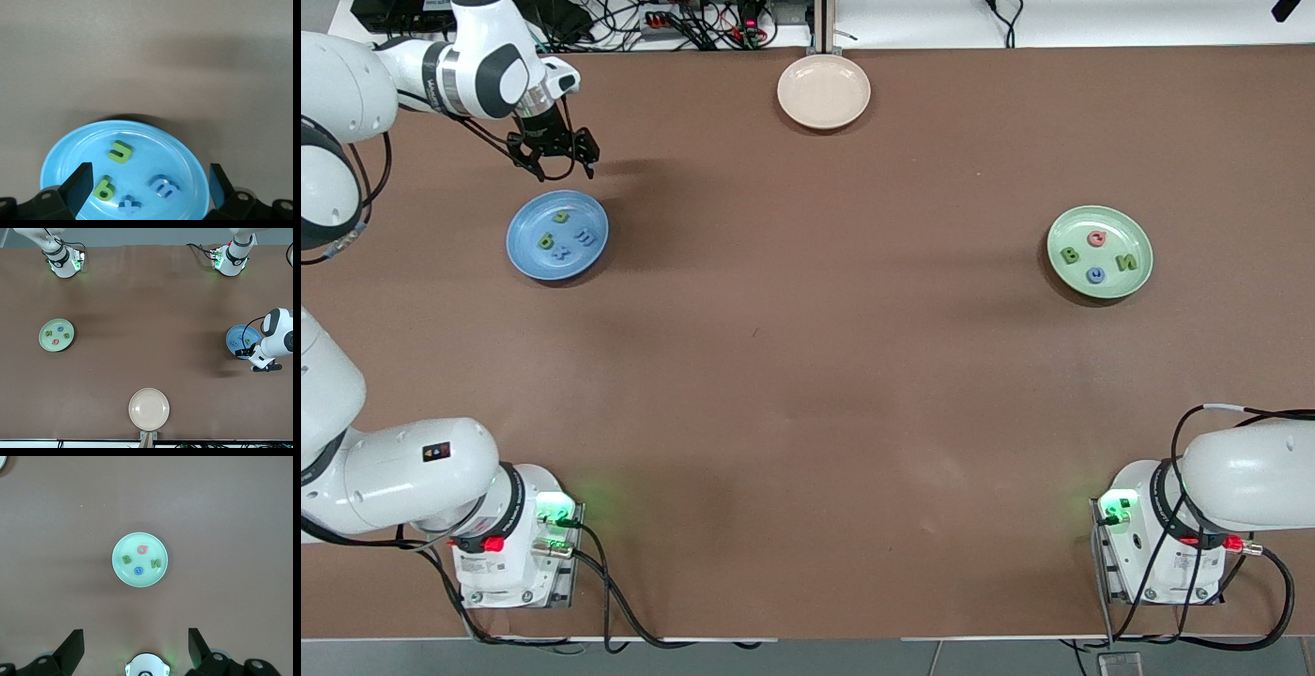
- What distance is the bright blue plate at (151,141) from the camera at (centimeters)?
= 23.1
